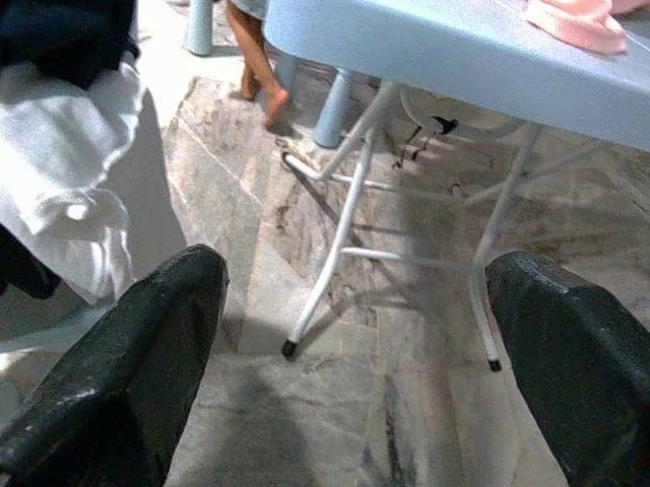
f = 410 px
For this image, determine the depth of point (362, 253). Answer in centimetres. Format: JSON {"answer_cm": 87.7}
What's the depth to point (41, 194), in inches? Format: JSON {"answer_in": 10.2}
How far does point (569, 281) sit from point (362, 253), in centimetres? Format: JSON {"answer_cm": 80.3}
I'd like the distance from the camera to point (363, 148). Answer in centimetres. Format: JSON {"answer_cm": 77.1}
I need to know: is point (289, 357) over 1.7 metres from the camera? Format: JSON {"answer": false}
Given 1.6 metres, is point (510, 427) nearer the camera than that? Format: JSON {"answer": true}
